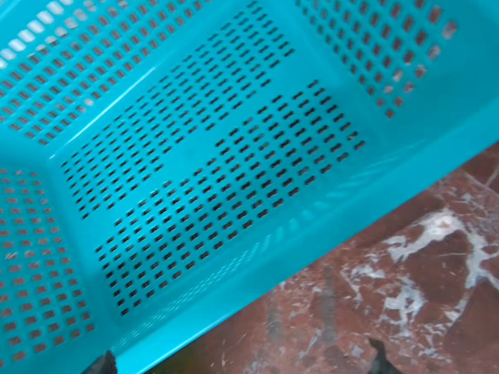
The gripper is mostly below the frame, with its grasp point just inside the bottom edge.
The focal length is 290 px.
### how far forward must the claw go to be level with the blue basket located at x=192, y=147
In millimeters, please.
199 millimeters

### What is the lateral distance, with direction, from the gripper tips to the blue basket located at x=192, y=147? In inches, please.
1.5 inches to the left

